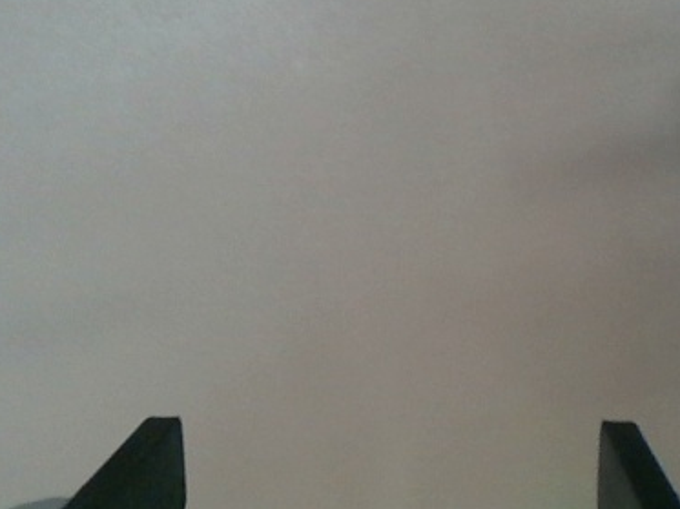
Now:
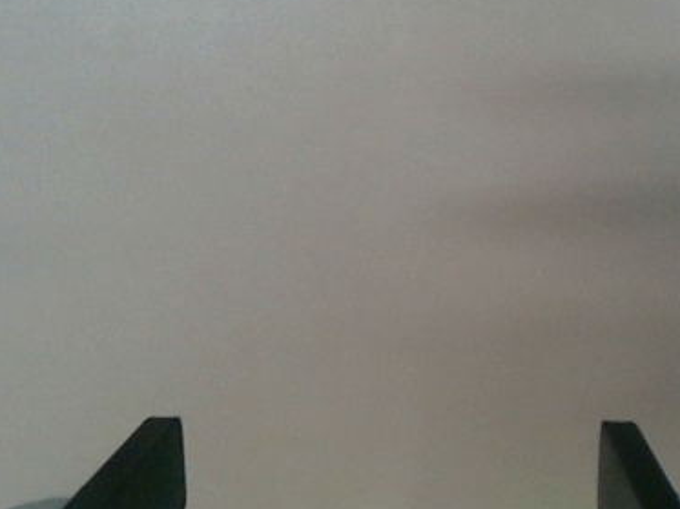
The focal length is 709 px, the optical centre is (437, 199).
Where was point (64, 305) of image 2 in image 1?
[48, 370]
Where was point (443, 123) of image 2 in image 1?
[362, 137]
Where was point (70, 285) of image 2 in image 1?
[48, 351]
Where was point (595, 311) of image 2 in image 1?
[551, 295]
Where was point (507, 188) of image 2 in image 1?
[438, 190]
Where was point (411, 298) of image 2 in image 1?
[367, 311]
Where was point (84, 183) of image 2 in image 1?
[40, 254]
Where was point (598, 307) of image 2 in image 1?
[553, 291]
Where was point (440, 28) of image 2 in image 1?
[338, 45]
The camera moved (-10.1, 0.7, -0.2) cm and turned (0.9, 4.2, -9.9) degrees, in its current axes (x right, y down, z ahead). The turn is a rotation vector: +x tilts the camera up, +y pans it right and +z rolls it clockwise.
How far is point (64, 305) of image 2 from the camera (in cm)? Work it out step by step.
Same point in image 1: (48, 370)
Lens distortion: small
With the camera's turn undone = (48, 370) rotated by (-0.9, -4.2, 9.9) degrees = (-50, 312)
Parallax in x = -50 - 64 = -114 px
Pixels from centre = -50 - 437 = -487 px
Depth = (focal length * move right - pixels from centre * move ahead) / parallax = (709 * (-10.1) - (-487) * (-0.2)) / (-114) = (-7160.9 - 97.4) / (-114) = -7258.3 / (-114) = 63.7 cm
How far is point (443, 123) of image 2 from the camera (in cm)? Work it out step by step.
Same point in image 1: (362, 137)
Lens distortion: small
With the camera's turn undone = (362, 137) rotated by (-0.9, -4.2, 9.9) degrees = (320, 131)
Parallax in x = 320 - 443 = -123 px
Pixels from centre = 320 - 437 = -117 px
Depth = (focal length * move right - pixels from centre * move ahead) / parallax = (709 * (-10.1) - (-117) * (-0.2)) / (-123) = (-7160.9 - 23.4) / (-123) = -7184.3 / (-123) = 58.4 cm
